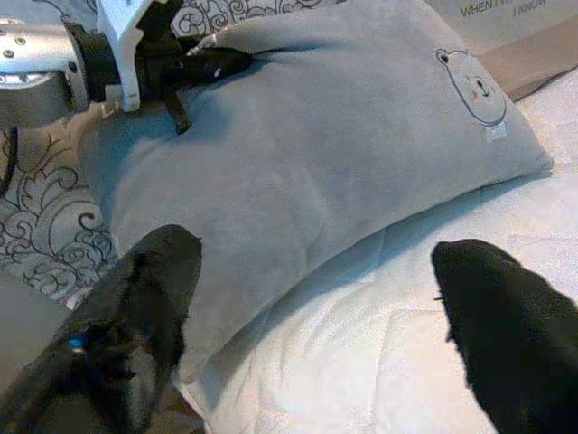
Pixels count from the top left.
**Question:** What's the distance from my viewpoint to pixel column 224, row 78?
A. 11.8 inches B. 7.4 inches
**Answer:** A.

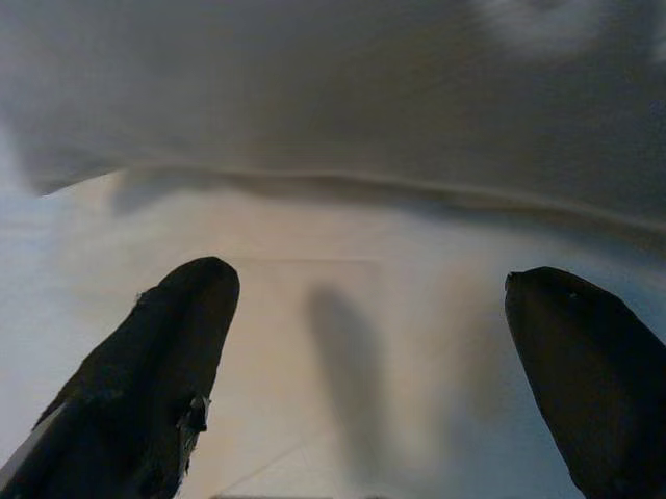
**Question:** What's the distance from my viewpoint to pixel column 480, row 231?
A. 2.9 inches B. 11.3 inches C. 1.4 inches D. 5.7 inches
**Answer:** D.

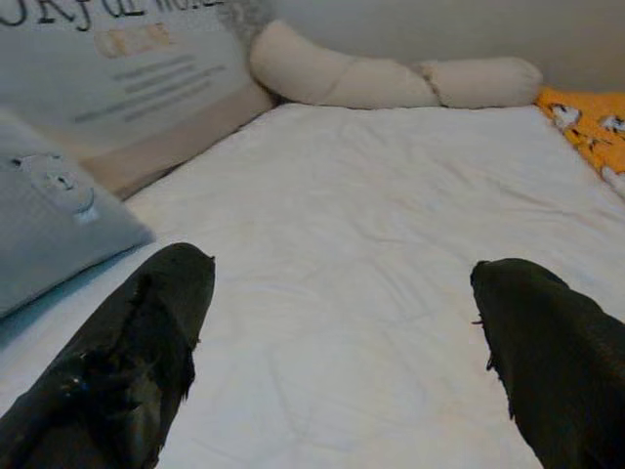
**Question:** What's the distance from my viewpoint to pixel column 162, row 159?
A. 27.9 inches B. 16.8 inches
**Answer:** A.

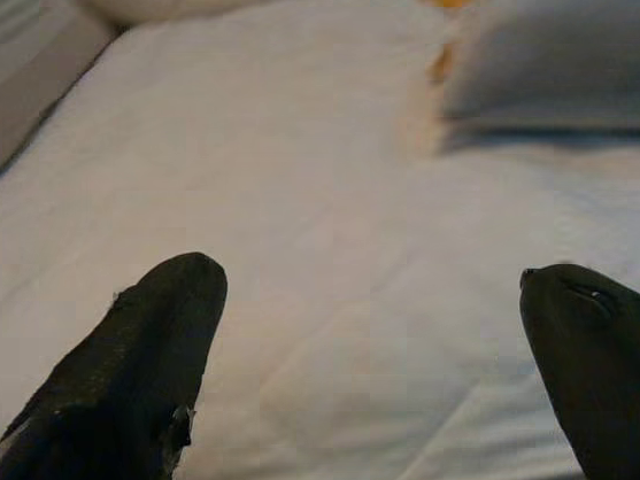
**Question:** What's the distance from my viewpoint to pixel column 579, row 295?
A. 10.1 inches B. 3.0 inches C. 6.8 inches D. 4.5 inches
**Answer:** B.

